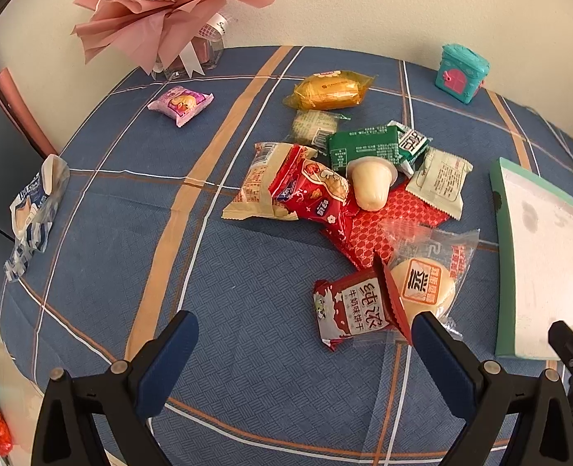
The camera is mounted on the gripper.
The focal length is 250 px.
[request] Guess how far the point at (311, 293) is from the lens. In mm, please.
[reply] 201 millimeters
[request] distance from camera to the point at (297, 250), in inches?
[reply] 8.6 inches
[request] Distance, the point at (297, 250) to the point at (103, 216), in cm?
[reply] 24.4 centimeters
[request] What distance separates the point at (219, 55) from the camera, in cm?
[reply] 41.2 centimeters
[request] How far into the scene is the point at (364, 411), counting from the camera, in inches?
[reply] 6.0 inches
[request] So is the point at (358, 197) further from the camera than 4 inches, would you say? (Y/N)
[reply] Y
